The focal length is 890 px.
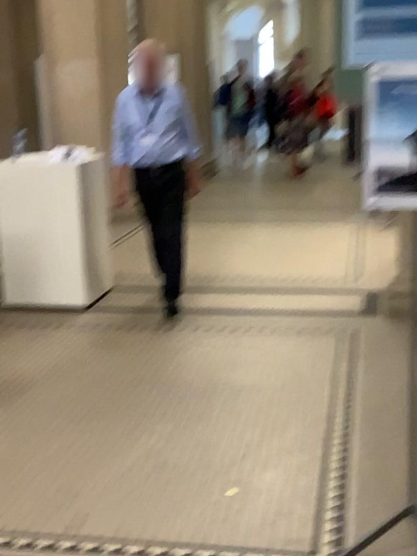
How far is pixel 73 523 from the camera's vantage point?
308 centimetres

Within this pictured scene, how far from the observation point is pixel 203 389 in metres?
4.38

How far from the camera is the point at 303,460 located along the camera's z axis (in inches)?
139

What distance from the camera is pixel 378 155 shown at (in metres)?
2.63

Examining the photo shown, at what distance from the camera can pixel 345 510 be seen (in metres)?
3.10

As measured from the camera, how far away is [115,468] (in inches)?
138
